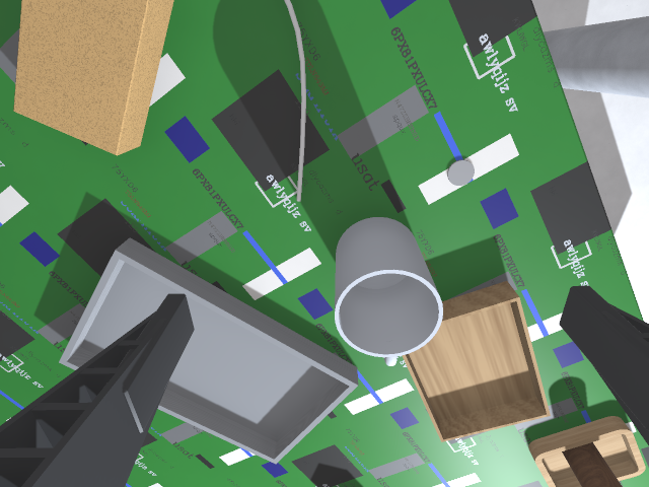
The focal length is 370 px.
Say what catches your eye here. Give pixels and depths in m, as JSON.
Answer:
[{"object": "cylinder", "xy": [590, 467], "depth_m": 0.418}, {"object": "box", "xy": [90, 67], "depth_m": 0.256}, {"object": "tray", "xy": [479, 366], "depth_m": 0.406}, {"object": "coin", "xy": [460, 172], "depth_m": 0.314}, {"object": "mug", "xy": [384, 299], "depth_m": 0.348}]

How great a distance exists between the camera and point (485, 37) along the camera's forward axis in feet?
0.892

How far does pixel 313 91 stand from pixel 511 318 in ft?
0.954

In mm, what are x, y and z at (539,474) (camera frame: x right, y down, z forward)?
(283, 303, 487)

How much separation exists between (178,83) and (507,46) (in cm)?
25.2

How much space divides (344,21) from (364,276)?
0.186 m

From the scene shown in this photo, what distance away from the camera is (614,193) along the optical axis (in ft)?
3.603

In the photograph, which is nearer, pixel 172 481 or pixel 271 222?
pixel 271 222

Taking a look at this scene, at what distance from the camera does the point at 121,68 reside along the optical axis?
0.255 meters

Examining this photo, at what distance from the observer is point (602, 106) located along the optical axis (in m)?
0.995

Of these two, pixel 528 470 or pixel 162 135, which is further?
pixel 528 470

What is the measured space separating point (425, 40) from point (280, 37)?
10.8cm

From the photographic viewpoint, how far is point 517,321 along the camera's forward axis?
14.40 inches

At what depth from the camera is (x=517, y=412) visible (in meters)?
0.415

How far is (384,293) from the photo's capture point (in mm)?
357

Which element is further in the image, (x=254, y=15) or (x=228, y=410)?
(x=228, y=410)

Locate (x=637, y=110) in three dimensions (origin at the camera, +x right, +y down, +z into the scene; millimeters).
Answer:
(841, -359, 996)

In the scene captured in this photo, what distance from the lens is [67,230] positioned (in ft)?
1.164
